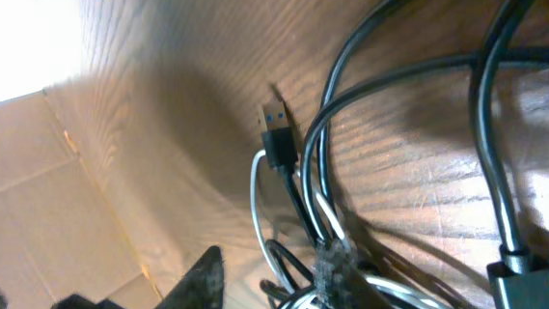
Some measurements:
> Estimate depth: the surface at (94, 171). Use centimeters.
78.5 centimeters
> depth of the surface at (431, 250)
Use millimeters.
122 millimeters
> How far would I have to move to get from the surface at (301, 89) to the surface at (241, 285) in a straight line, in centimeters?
24.2 centimeters
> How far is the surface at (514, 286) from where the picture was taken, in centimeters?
9.0 centimeters
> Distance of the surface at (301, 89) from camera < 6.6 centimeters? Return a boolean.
False
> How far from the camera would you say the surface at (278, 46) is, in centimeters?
13.3 centimeters
